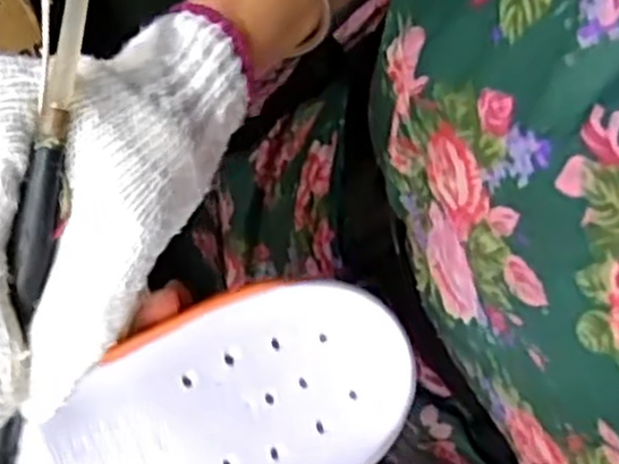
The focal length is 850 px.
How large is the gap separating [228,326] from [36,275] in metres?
0.12

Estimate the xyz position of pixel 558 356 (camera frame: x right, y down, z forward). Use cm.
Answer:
(7.1, 3.8, 26.9)

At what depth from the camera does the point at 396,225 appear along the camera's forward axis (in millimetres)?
387

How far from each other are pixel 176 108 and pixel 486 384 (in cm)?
15.9

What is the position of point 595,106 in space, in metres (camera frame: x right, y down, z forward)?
(0.070, -0.031, 0.237)

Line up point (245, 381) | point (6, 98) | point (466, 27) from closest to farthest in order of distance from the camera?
point (6, 98) < point (466, 27) < point (245, 381)

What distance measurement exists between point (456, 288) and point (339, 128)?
0.535 ft

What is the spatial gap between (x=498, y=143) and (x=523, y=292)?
0.04 metres

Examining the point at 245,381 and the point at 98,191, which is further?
the point at 245,381

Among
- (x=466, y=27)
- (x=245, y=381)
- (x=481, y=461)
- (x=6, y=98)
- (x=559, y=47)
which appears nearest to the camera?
(x=6, y=98)

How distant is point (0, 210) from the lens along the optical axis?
215mm

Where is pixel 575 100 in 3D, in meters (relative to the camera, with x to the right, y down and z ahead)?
(0.066, -0.033, 0.240)

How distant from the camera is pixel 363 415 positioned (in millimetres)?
340

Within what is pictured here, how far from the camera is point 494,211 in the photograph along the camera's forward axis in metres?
0.27

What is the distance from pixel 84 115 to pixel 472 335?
0.16 metres

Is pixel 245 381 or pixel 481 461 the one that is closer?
pixel 245 381

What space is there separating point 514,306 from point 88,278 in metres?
0.13

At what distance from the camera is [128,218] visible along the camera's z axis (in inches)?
9.15

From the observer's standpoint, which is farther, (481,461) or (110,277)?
(481,461)

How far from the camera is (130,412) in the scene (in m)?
0.31

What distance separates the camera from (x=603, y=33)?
0.23 metres

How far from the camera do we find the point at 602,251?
0.24 m

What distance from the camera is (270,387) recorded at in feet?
1.09
